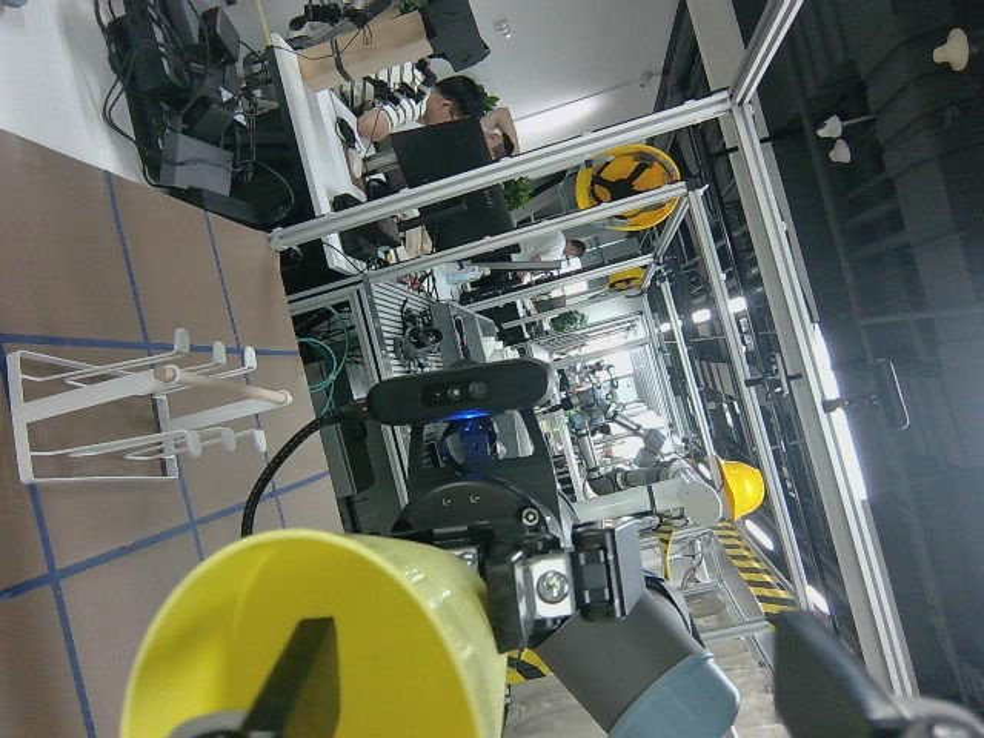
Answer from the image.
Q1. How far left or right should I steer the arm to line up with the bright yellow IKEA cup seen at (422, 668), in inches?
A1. left: 1.1 inches

